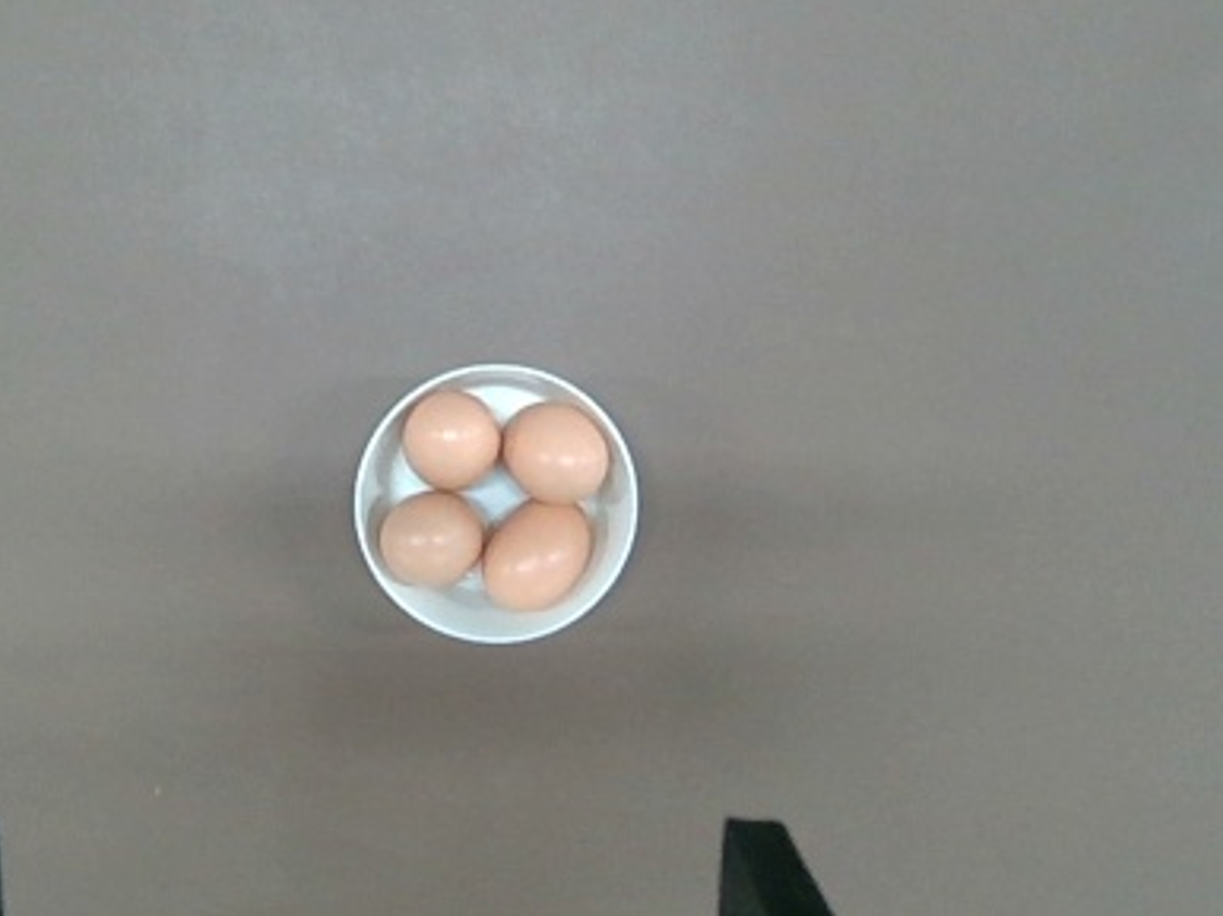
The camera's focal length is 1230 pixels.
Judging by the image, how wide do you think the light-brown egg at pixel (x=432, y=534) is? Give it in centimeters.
~4.3cm.
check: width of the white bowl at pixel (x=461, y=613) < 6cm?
No.
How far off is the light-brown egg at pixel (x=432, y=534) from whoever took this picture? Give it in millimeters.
~515mm.
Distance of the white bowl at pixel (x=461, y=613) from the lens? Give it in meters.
~0.529m.
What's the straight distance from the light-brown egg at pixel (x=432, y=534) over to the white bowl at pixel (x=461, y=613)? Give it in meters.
~0.040m.
